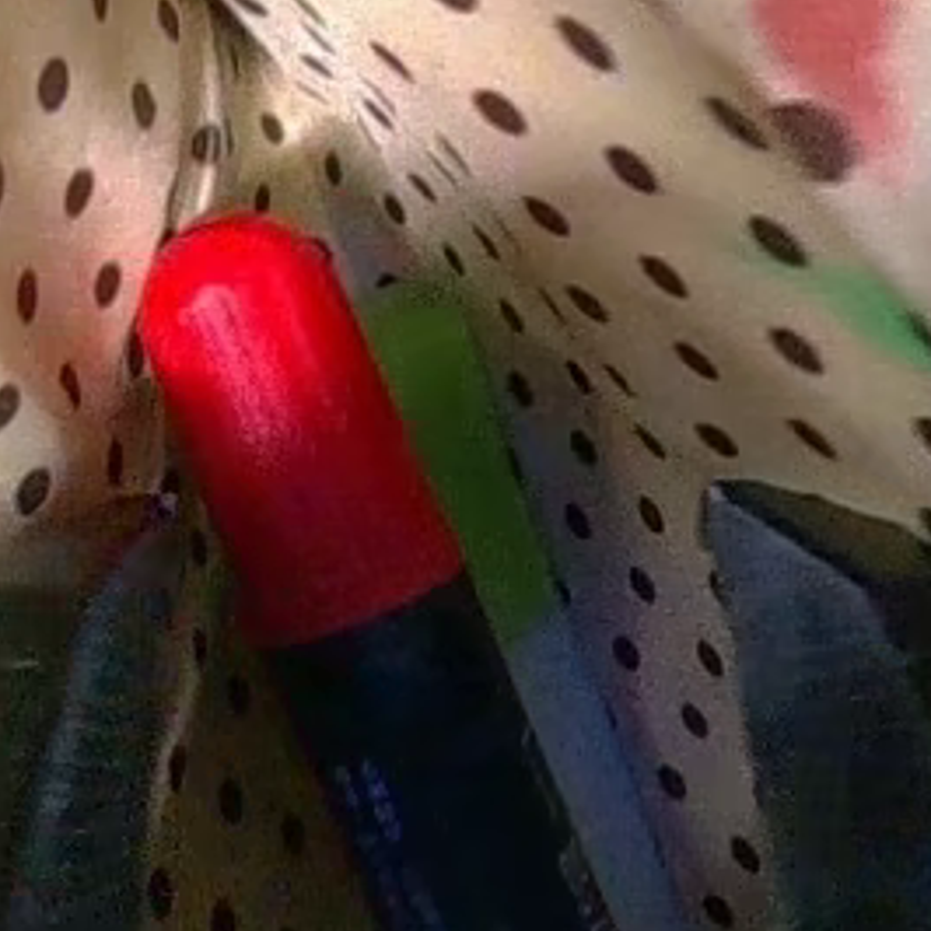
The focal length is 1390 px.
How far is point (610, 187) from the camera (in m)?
0.098
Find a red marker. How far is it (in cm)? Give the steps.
Pixel: (281, 421)
Endpoints: (329, 797), (522, 714)
Size in pixels = sqrt((522 - 329)^2 + (797 - 714)^2) = 210 px
Actual size: about 1.8 cm
Distance = focal length * actual size / size in pixels = 1390 * 1.8 / 210 = 11.9 cm
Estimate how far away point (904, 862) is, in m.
0.076
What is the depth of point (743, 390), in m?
0.104
